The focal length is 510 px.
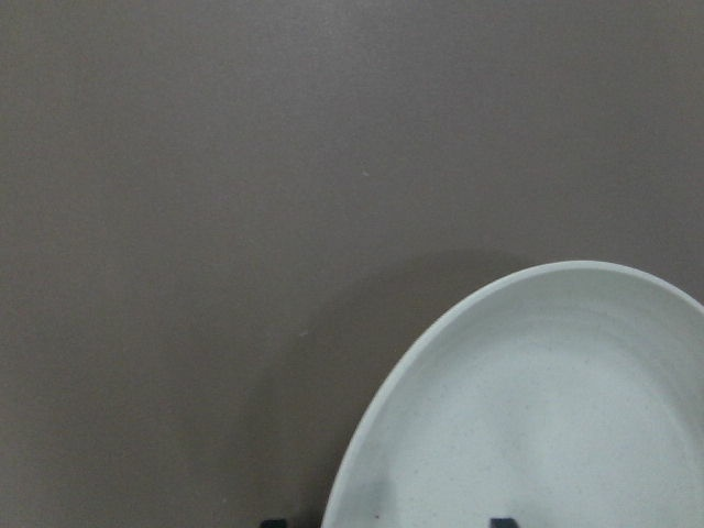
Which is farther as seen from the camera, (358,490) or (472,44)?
(472,44)

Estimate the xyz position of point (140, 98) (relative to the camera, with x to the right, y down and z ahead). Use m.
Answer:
(-0.067, -0.053, 0.161)

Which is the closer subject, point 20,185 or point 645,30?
point 20,185

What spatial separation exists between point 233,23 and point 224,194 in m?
0.060

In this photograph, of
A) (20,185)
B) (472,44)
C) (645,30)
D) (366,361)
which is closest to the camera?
(20,185)

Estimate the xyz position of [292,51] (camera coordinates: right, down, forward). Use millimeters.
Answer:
(-21, -76, 180)

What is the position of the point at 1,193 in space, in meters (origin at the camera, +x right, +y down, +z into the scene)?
(-0.100, -0.021, 0.145)

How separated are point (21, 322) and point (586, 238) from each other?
204mm

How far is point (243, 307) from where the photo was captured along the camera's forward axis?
0.163 meters

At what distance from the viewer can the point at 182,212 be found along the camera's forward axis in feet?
0.527

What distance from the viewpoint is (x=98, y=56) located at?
15.8 cm

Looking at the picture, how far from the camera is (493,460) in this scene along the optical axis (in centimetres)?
17.8

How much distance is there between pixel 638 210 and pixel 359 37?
141 millimetres

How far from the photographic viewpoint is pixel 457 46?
0.665ft

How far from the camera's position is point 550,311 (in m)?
0.183

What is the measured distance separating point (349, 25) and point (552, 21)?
0.314ft

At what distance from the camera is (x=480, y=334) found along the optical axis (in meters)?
0.175

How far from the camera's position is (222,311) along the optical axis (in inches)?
6.34

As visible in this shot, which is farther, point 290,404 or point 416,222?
point 416,222

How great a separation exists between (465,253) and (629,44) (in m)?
0.136

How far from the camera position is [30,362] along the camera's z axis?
0.142m

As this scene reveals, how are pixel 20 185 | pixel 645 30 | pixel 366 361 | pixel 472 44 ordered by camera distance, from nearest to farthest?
pixel 20 185 → pixel 366 361 → pixel 472 44 → pixel 645 30
